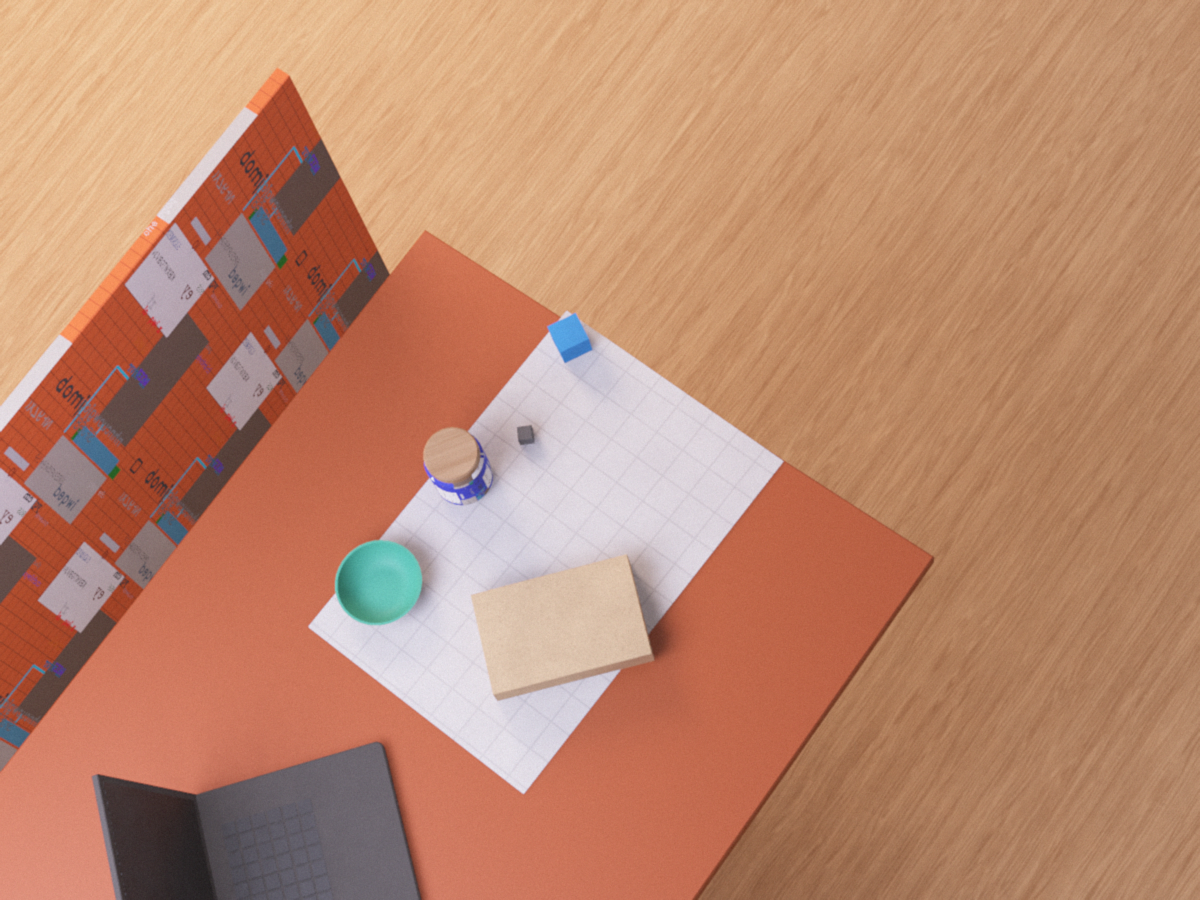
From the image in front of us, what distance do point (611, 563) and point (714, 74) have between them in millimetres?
1341

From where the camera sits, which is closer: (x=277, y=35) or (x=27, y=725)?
(x=27, y=725)

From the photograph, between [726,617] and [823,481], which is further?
[823,481]

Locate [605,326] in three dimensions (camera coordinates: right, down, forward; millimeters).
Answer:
(9, -200, 3729)

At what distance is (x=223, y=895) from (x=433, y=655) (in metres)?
0.375

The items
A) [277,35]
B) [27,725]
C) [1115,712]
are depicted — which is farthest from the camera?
[277,35]

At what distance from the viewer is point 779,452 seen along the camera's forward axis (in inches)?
142.77

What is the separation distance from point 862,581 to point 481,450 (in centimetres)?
48.4

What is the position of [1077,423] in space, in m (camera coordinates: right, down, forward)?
(0.743, -0.041, 3.587)

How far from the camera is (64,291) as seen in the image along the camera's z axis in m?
3.860

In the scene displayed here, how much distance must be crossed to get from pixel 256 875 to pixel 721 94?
1681 millimetres

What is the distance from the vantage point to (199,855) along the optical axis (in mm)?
2711

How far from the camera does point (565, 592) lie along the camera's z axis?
2.760 m

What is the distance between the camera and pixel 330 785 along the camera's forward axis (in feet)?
8.998

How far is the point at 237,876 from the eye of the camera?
271.9 cm

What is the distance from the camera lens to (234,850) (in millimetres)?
2730

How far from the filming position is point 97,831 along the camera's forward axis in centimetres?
276.9

